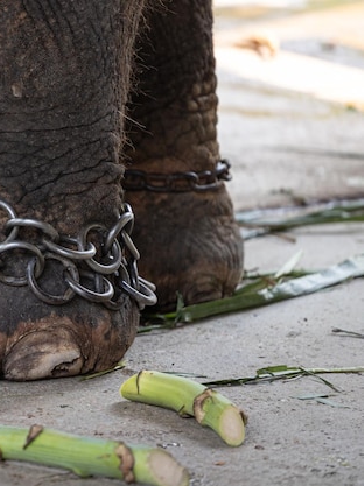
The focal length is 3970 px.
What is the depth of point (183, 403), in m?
4.05
